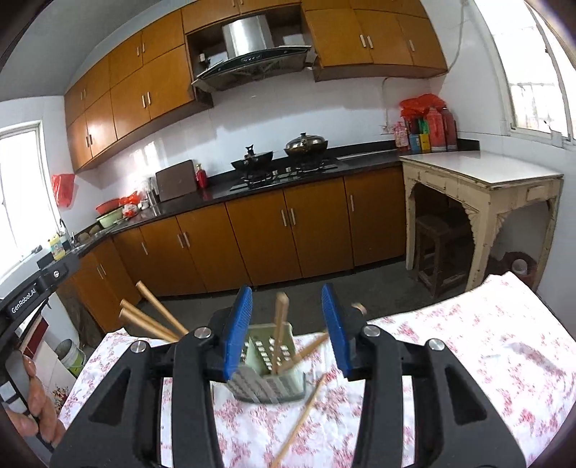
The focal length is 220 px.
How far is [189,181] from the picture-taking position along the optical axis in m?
1.789

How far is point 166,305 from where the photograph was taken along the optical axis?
1.678 metres

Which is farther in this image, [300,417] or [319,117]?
[319,117]

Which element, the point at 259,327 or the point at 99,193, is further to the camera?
the point at 99,193

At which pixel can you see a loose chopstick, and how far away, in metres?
(302,421), 0.250 metres

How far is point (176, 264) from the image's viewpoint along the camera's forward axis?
1.547 meters

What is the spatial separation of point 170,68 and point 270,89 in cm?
84.2

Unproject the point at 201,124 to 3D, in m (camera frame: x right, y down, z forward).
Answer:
(-0.750, -0.955, 1.664)

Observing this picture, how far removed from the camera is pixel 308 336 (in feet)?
1.385

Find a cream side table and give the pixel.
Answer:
(479, 187)

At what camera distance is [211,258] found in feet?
4.981

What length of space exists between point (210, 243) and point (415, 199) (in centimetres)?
142.0

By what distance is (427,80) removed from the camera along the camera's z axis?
1414 millimetres

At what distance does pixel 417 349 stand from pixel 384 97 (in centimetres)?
207.3

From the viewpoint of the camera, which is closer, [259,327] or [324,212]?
[259,327]

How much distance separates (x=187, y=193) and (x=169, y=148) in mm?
479

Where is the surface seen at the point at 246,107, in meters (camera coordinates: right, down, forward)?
(-0.342, -1.052, 1.613)

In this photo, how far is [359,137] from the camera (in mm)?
1690

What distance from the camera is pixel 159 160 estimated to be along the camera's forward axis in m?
1.780
